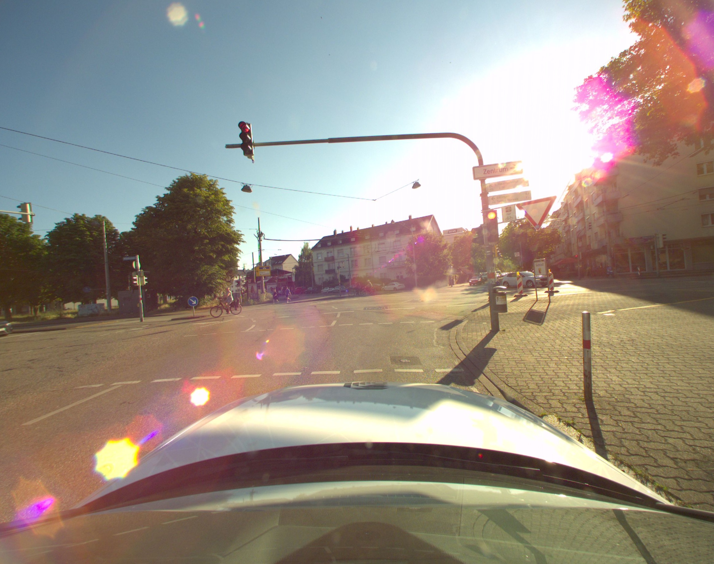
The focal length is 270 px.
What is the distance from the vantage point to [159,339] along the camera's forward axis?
31.2 feet

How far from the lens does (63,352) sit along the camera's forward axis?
28.6 ft

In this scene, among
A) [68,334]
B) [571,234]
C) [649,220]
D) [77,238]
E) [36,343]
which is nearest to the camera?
[36,343]

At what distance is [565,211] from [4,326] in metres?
80.5

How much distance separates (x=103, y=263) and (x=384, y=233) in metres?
54.1

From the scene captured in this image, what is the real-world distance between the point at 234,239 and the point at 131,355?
27463 millimetres

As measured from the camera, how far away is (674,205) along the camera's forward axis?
96.8 ft

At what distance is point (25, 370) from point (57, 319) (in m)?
32.3

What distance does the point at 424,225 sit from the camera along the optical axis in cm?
6596

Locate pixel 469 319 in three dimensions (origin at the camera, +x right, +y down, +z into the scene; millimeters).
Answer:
(3642, 1311, 9036)

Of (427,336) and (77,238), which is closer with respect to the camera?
(427,336)

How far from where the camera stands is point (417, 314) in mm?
10855

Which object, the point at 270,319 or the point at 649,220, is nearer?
the point at 270,319

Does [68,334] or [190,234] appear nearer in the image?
[68,334]

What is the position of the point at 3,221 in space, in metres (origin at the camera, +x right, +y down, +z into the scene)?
(-44.69, -7.19, 33.27)

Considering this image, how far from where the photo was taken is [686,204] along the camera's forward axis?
2907 centimetres

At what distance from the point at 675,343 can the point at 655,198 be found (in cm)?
3932

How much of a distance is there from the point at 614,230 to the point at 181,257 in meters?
53.1

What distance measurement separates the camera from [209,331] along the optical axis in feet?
33.1

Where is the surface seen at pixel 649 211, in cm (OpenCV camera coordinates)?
(3282, -784, 3055)

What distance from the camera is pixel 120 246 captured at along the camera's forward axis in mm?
39427

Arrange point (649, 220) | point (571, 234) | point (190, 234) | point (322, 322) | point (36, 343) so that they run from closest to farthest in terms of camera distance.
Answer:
point (322, 322) < point (36, 343) < point (190, 234) < point (649, 220) < point (571, 234)

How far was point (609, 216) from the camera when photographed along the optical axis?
32.0m
